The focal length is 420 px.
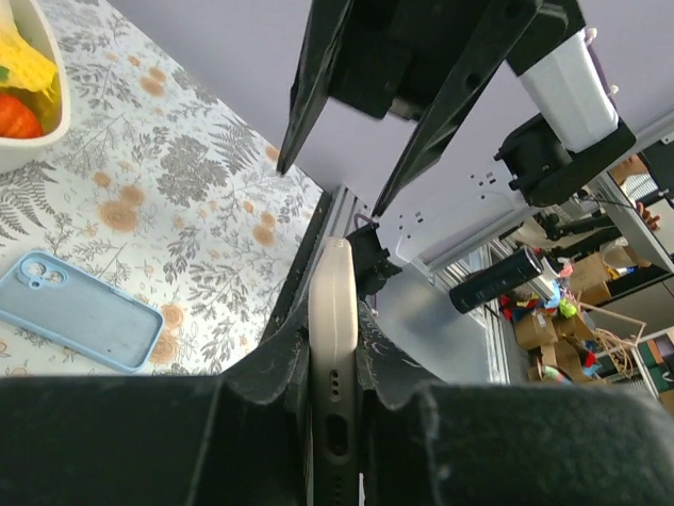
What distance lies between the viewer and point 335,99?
0.26 m

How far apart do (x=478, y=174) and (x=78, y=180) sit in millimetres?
497

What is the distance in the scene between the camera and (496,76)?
72.7 cm

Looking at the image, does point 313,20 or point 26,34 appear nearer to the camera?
point 313,20

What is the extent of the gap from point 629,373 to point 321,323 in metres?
4.42

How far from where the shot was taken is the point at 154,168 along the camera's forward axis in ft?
1.93

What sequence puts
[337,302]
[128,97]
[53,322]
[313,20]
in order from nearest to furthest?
[337,302]
[313,20]
[53,322]
[128,97]

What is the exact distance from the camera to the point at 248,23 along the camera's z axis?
754 mm

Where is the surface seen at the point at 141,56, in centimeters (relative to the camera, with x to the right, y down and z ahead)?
(-33.0, -33.0, 69.6)

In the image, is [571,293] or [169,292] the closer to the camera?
[169,292]

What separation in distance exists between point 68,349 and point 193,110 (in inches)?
18.35

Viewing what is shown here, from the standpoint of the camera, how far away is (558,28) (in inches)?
11.53

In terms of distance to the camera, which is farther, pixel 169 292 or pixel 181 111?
pixel 181 111

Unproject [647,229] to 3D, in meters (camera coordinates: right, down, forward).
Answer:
(0.738, -0.056, 0.973)

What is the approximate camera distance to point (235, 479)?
45 millimetres

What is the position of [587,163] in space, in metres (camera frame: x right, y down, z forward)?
(0.280, -0.100, 0.461)

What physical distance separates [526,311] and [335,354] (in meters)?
3.60

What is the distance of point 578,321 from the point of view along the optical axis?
11.060 feet

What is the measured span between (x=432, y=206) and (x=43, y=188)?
0.47m

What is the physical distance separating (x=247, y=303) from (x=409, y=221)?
0.827 feet

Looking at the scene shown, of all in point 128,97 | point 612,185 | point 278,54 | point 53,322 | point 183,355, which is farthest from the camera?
point 612,185

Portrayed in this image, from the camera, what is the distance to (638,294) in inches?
161.82

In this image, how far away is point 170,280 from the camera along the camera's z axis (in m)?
0.51
